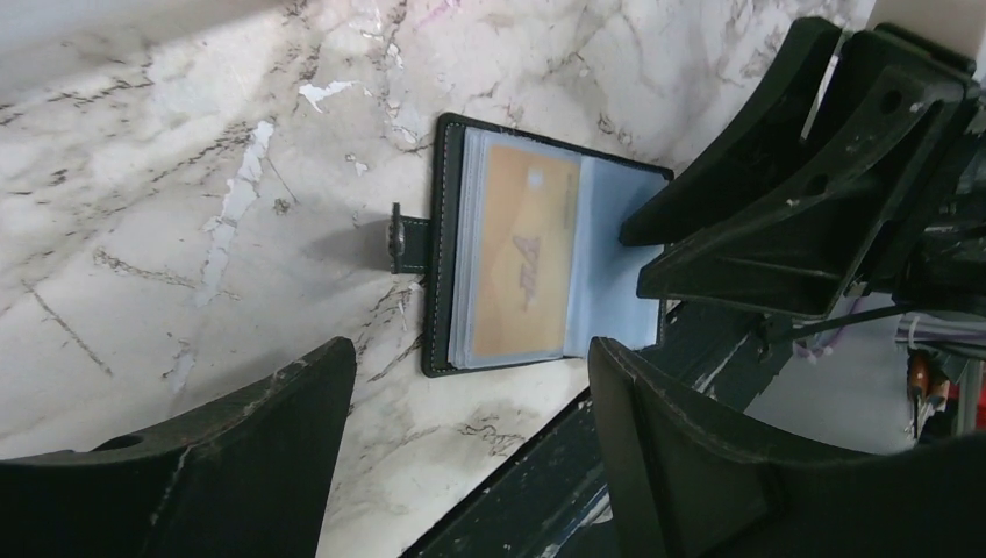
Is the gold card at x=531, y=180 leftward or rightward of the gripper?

Right

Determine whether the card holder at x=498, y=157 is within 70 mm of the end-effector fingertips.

No

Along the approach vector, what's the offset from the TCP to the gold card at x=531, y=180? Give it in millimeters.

89 mm

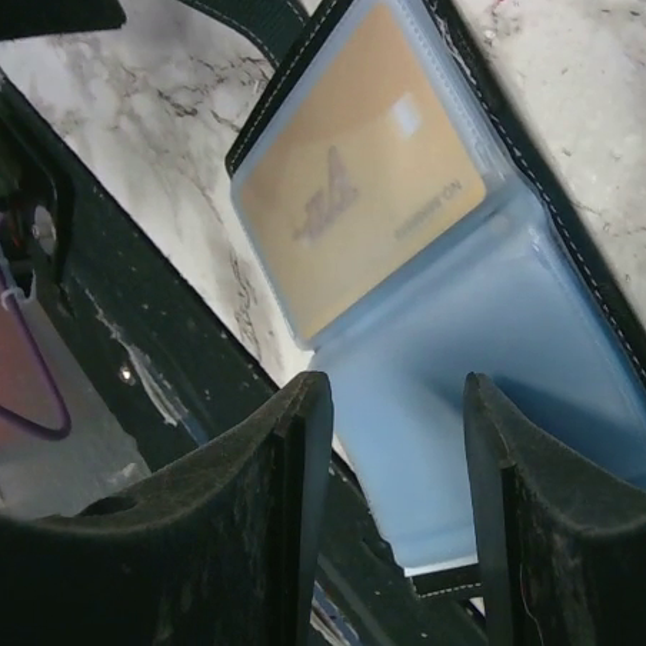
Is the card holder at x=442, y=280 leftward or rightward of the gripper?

Right

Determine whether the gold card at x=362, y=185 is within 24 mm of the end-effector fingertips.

No

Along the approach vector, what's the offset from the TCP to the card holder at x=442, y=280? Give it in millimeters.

21 mm

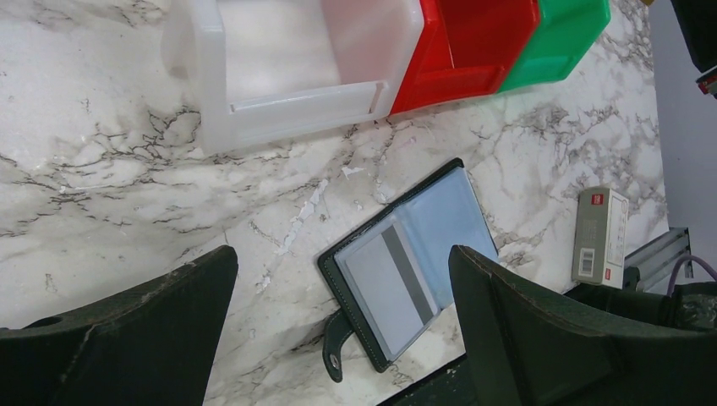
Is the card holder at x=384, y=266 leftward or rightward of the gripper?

Right

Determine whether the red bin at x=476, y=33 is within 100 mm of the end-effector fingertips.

No

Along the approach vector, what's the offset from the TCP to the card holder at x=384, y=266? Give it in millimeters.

56 mm

